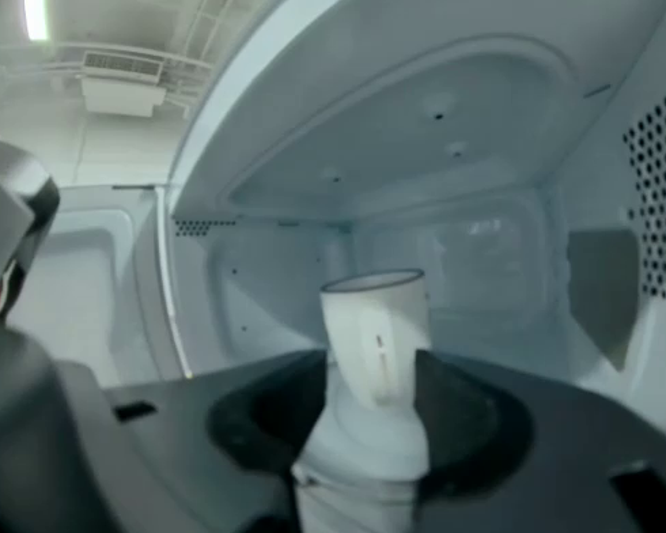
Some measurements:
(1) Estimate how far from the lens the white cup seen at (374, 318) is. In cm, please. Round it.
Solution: around 11 cm
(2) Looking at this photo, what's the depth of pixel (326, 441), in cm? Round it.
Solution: around 12 cm
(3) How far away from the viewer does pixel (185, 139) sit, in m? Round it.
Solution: around 0.10 m
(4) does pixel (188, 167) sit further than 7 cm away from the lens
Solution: yep
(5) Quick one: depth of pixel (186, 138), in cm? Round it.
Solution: around 10 cm
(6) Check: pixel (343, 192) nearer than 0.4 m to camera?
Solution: yep
